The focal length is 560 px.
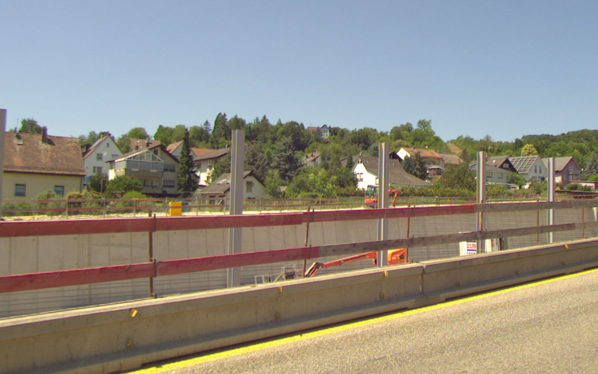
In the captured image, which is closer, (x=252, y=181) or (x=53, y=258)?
(x=53, y=258)

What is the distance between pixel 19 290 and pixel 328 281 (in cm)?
2014

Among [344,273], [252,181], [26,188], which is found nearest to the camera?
[344,273]

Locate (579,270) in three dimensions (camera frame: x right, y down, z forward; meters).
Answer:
(4.79, 1.37, 9.31)

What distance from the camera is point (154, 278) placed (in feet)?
111

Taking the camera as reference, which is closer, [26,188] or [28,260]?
[28,260]

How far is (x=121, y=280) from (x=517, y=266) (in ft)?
92.1

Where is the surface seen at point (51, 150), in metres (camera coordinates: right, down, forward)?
(-28.04, -4.04, 64.30)

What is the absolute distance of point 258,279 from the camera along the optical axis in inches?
1499

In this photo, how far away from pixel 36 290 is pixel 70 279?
1736 mm

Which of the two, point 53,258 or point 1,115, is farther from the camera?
point 53,258

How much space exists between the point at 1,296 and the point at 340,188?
49.4 meters

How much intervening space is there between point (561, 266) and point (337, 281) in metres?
32.6

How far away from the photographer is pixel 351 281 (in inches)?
1553

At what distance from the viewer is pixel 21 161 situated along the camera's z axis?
61285 millimetres

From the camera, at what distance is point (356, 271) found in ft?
119

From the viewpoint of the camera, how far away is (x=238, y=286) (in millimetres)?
36415

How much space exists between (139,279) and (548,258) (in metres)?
28.1

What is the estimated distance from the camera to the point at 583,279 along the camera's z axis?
8.49 metres

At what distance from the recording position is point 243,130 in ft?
43.0

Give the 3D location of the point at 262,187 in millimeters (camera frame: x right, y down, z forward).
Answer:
(-4880, 18, 75189)

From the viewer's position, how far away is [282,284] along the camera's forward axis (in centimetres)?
3841

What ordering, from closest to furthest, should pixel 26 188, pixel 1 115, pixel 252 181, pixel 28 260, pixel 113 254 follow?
pixel 1 115, pixel 28 260, pixel 113 254, pixel 26 188, pixel 252 181
